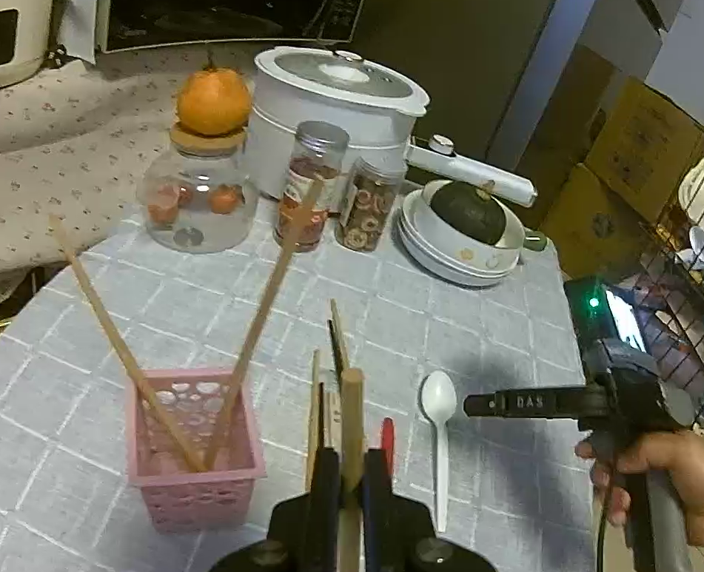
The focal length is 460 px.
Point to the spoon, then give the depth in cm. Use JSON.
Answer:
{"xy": [438, 401], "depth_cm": 42.2}

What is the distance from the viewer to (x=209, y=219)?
1.556 ft

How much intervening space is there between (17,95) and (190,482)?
0.548m

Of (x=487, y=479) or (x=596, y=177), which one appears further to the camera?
(x=596, y=177)

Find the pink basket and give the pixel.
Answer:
(196, 468)

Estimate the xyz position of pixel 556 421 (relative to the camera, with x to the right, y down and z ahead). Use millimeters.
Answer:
(226, 143, 449)

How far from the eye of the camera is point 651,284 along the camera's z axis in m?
0.602

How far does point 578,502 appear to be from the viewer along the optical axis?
0.373 meters

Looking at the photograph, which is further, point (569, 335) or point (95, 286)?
point (569, 335)

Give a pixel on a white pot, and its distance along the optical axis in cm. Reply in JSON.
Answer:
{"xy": [333, 105], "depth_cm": 49.1}

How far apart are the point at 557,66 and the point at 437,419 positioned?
650mm

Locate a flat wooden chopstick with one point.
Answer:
[352, 401]

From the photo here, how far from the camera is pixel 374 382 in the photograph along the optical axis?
424 millimetres

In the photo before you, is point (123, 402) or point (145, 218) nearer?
point (123, 402)

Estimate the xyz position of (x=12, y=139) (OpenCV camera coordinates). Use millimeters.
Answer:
(-442, -213, 456)

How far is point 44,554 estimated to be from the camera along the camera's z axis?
219mm

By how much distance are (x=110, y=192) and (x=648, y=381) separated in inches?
27.41

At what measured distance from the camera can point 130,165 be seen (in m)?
0.626

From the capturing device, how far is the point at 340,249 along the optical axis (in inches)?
22.22

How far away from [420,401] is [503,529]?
145 millimetres

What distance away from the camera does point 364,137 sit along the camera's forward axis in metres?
0.522
